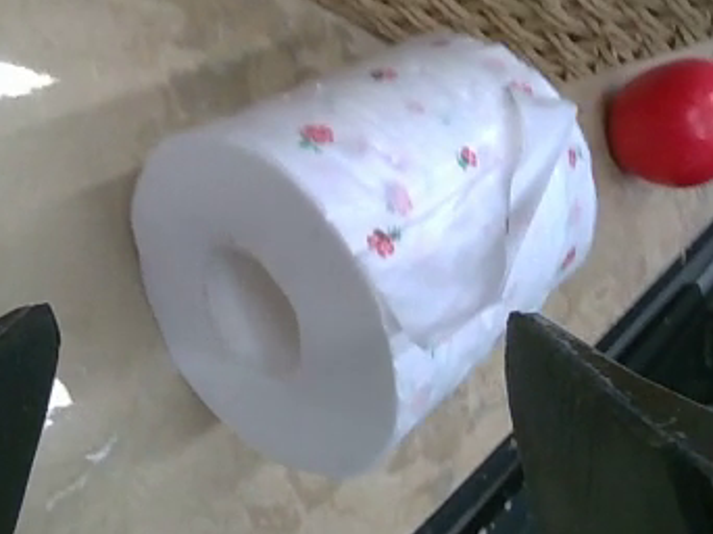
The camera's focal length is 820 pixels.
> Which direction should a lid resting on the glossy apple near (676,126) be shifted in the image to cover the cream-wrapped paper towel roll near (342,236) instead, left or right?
left
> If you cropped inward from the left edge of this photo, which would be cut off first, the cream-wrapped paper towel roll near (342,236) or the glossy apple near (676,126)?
the cream-wrapped paper towel roll
